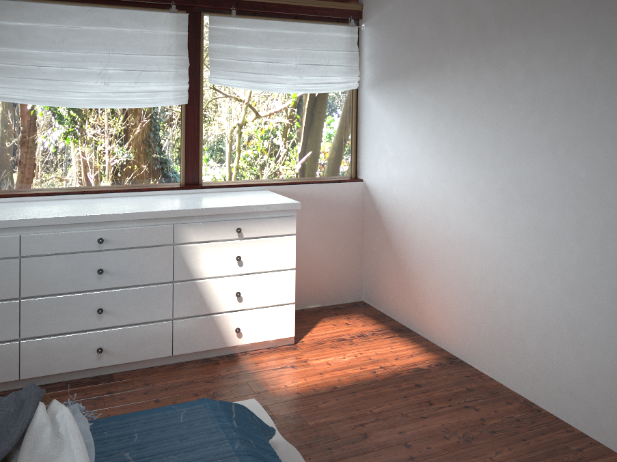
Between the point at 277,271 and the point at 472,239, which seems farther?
the point at 277,271

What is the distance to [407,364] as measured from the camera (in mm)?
3619

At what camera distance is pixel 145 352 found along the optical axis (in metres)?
3.45

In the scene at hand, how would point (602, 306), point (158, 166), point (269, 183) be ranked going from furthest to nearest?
point (269, 183)
point (158, 166)
point (602, 306)

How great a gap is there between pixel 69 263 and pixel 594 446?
262cm

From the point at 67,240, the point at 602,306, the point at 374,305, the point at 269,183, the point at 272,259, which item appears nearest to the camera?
the point at 602,306

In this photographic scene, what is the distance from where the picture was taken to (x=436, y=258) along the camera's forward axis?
3.82 meters

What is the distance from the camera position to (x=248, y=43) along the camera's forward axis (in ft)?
13.1

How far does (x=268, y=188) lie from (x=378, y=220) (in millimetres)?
839

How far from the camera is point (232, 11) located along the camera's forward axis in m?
3.88

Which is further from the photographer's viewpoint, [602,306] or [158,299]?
[158,299]

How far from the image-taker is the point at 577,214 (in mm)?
2801

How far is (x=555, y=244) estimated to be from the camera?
2.94 m

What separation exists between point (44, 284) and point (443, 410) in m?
2.10

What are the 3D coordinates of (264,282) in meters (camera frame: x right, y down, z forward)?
(-0.26, 0.30, 3.68)

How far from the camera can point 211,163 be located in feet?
13.5

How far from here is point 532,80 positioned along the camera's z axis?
292 cm

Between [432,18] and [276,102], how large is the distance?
127 cm

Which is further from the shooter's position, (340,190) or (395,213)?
(340,190)

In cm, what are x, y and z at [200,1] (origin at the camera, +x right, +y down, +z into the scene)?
(-73, -153, 381)

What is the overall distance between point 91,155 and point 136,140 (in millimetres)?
302

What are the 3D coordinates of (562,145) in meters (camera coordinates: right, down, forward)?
(1.20, -0.40, 2.82)

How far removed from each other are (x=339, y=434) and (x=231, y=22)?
2601 mm
